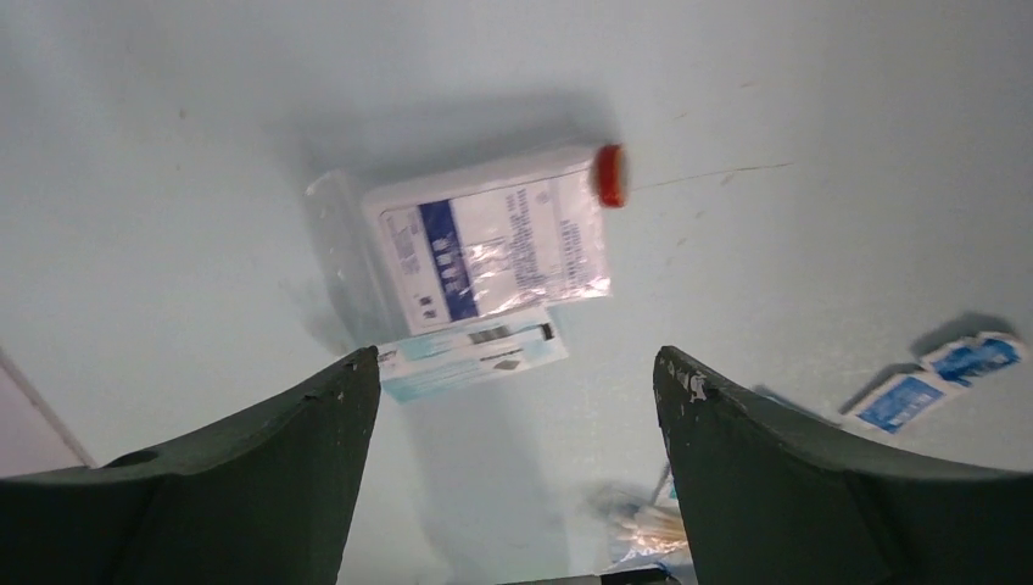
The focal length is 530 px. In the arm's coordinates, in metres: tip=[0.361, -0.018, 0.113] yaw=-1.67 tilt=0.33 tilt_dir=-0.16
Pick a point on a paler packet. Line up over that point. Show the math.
Paler packet: at (469, 354)
Spot straight below the gripper: (512, 241)
Gap right in the picture ≈ -0.023 m
Gap up in the picture ≈ -0.067 m
Picture right, in the arm's axes = (cos(yaw), sin(yaw)) = (cos(-1.67), sin(-1.67)) = (-0.099, -0.995)
Picture up, in the arm's axes = (-sin(yaw), cos(yaw)) = (0.995, -0.099)
Move = gap right · picture right + gap up · picture up = -0.023 · (-0.099, -0.995) + (-0.067) · (0.995, -0.099) = (-0.064, 0.030) m
New position = tip + move = (0.361, -0.018) + (-0.064, 0.030) = (0.297, 0.012) m
Distance to move = √((-0.064)² + 0.030²) = 0.071 m
Lined up before moving (within 0.02 m)? 0.071 ≥ 0.02, so no
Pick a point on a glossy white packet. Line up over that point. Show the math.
Glossy white packet: at (493, 244)
Spot straight below the gripper: (512, 241)
Gap right in the picture ≈ -0.008 m
Gap up in the picture ≈ -0.001 m
Picture right, in the arm's axes = (cos(yaw), sin(yaw)) = (cos(-1.67), sin(-1.67)) = (-0.099, -0.995)
Picture up, in the arm's axes = (-sin(yaw), cos(yaw)) = (0.995, -0.099)
Move = gap right · picture right + gap up · picture up = -0.008 · (-0.099, -0.995) + (-0.001) · (0.995, -0.099) = (0.000, 0.008) m
New position = tip + move = (0.361, -0.018) + (0.000, 0.008) = (0.361, -0.010) m
Distance to move = √(0.000² + 0.008²) = 0.008 m
Lined up before moving (within 0.02 m)? 0.008 < 0.02, so yes
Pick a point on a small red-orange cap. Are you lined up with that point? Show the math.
Small red-orange cap: at (609, 174)
Spot straight below the gripper: (512, 241)
Gap right in the picture ≈ 0.039 m
Gap up in the picture ≈ 0.026 m
Picture right, in the arm's axes = (cos(yaw), sin(yaw)) = (cos(-1.67), sin(-1.67)) = (-0.099, -0.995)
Picture up, in the arm's axes = (-sin(yaw), cos(yaw)) = (0.995, -0.099)
Move = gap right · picture right + gap up · picture up = 0.039 · (-0.099, -0.995) + 0.026 · (0.995, -0.099) = (0.022, -0.041) m
New position = tip + move = (0.361, -0.018) + (0.022, -0.041) = (0.383, -0.059) m
Distance to move = √(0.022² + (-0.041)²) = 0.047 m
Lined up (within 0.02 m)? 0.047 ≥ 0.02, so no
